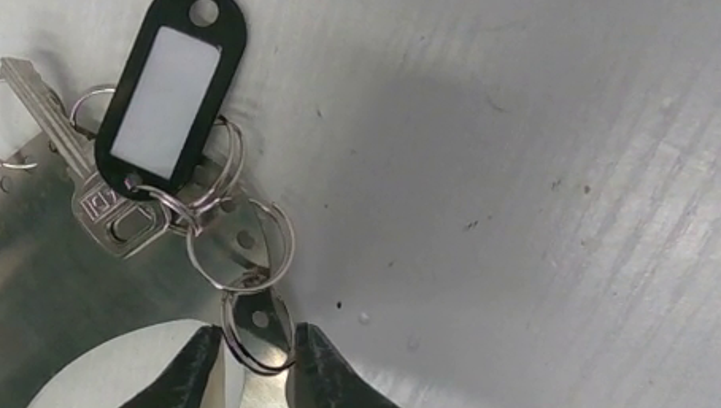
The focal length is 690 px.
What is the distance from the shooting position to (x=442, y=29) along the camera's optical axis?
13.9cm

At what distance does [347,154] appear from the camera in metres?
0.148

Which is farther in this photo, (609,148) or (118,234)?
(118,234)

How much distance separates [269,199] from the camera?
0.505 ft

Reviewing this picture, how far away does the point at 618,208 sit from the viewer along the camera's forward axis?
140 mm

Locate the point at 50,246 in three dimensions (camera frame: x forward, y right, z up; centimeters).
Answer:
(16.5, -7.9, -1.1)

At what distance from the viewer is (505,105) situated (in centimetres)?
14.0

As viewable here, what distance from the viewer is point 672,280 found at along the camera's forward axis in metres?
0.141

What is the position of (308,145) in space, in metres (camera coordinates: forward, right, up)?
(0.149, -0.012, 0.013)

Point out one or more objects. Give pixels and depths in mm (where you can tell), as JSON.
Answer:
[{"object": "small ring", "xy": [258, 332]}, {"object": "black key", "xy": [165, 84], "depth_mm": 143}]

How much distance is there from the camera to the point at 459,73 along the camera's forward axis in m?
0.140

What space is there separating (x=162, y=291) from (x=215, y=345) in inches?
1.65

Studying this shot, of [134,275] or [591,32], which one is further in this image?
[134,275]

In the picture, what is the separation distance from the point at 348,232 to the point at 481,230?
28mm

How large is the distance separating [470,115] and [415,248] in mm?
30

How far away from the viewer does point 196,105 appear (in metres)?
0.143
